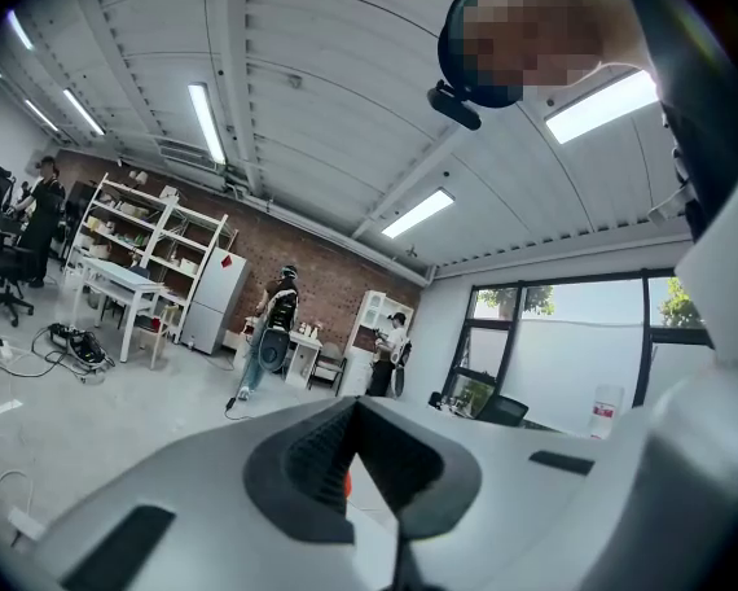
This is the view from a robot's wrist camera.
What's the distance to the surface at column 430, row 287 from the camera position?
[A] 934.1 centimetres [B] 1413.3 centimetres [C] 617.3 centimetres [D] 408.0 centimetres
D
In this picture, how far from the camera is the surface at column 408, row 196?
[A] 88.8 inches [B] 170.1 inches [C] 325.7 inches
A
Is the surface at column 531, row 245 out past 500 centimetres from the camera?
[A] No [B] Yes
A
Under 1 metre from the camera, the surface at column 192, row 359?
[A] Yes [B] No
B
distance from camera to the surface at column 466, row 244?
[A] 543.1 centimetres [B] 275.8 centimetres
B
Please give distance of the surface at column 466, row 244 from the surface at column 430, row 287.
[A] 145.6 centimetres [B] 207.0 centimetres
A
